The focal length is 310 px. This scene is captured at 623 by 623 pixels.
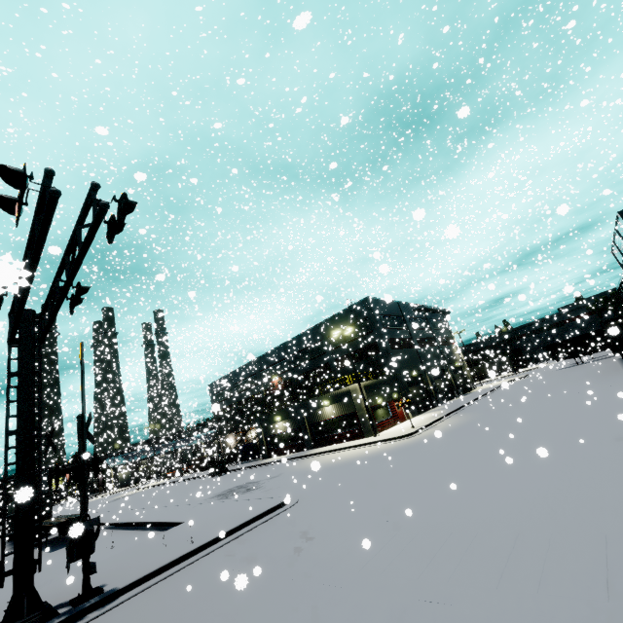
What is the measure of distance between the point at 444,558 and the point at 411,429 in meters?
19.9

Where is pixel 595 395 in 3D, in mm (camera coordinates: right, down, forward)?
(16326, 4845, 17922)

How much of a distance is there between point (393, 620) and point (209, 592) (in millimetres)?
5205

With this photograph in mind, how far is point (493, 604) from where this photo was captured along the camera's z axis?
4.59m

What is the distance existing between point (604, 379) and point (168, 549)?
96.8 ft

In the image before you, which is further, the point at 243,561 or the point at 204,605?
the point at 243,561

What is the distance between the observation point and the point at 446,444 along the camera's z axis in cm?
1678

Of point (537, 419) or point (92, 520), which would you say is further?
point (537, 419)

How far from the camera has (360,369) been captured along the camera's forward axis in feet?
128

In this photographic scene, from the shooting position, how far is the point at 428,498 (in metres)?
9.59

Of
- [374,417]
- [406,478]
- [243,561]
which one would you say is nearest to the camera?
[243,561]

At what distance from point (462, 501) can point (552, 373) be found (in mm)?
43193

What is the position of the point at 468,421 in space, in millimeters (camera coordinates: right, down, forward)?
(11324, 7888, 22438)

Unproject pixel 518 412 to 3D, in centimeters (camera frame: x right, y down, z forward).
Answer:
(1327, 646, 1998)

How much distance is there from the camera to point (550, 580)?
15.5 ft

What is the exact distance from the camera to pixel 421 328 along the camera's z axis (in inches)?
1855

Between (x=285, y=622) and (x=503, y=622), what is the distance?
3.66m

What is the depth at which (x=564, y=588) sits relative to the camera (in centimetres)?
451

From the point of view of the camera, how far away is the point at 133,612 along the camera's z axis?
25.8ft

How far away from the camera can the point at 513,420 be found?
17938 millimetres

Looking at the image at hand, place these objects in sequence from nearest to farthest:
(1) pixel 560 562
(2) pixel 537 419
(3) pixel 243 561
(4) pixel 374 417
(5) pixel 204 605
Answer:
(1) pixel 560 562, (5) pixel 204 605, (3) pixel 243 561, (2) pixel 537 419, (4) pixel 374 417

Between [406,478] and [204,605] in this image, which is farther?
[406,478]

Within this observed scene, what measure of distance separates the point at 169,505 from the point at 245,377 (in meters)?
32.9
